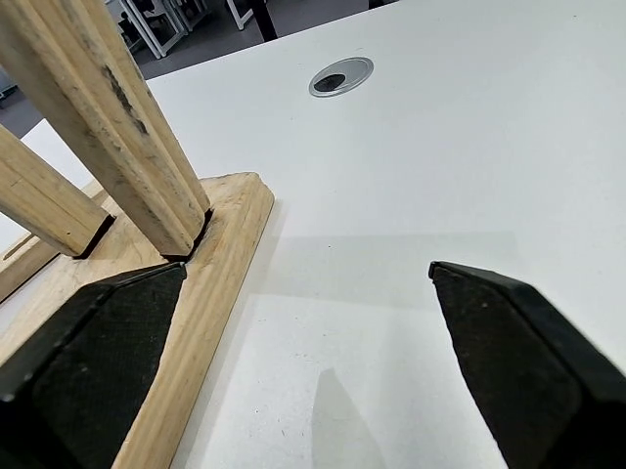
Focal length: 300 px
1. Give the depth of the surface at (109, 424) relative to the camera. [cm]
approx. 6.3cm
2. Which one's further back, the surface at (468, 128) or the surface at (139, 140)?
the surface at (468, 128)
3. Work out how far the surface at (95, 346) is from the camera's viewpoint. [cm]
approx. 6.0cm
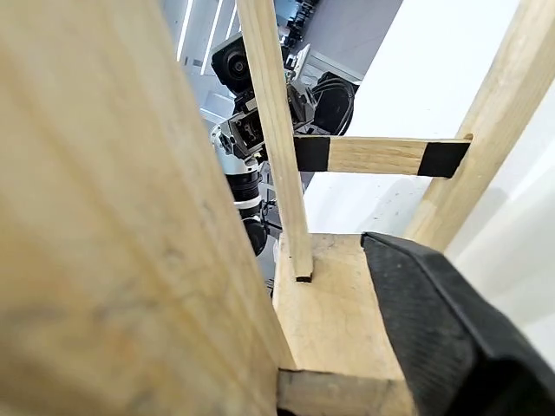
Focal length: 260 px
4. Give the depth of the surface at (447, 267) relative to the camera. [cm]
approx. 6.5cm
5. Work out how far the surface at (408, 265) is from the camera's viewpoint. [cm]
approx. 6.9cm
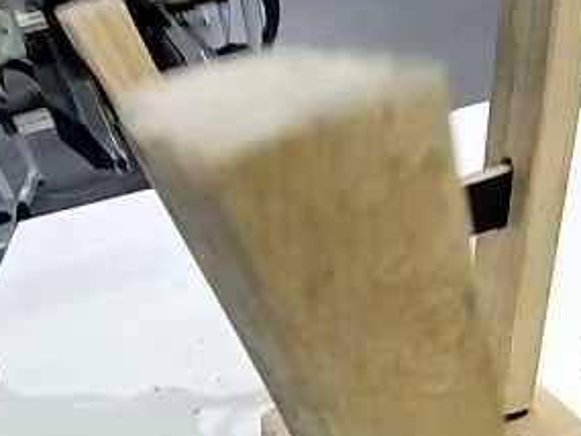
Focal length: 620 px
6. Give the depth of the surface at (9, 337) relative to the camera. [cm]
approx. 52.4cm
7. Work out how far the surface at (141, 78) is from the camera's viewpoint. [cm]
approx. 23.9cm
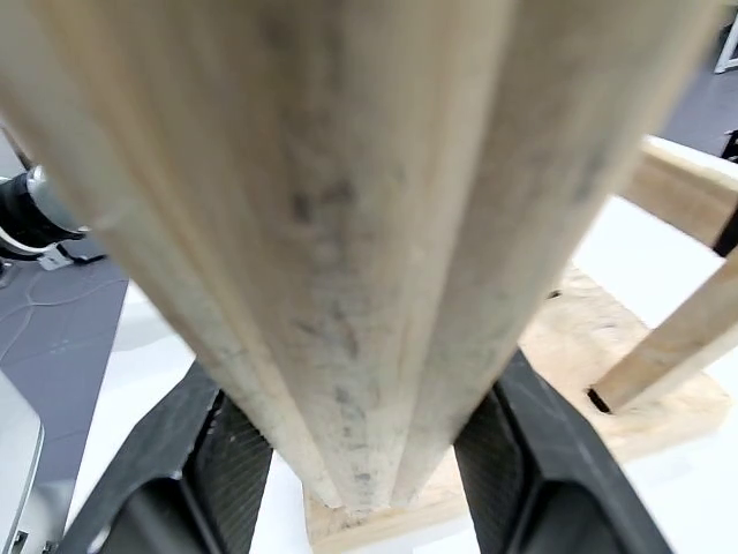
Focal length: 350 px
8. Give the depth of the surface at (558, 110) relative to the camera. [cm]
approx. 2.8cm
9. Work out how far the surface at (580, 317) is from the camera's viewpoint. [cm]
approx. 24.1cm
